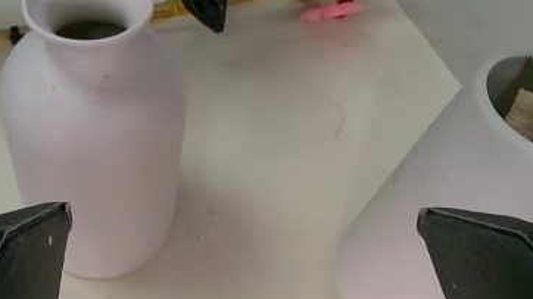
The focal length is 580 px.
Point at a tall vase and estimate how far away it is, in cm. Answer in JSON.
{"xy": [93, 99], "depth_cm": 20.3}
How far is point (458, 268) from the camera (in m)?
0.092
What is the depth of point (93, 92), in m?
0.202
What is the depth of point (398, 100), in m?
0.400
